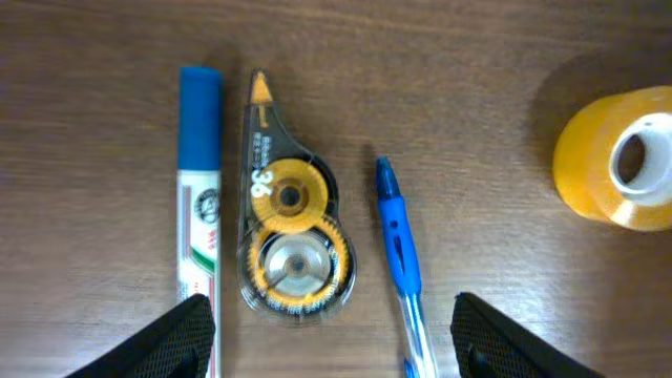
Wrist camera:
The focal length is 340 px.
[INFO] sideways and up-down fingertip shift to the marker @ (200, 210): 5.1 cm left; 0.8 cm up
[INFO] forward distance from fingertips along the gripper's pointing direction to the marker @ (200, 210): 4.2 cm
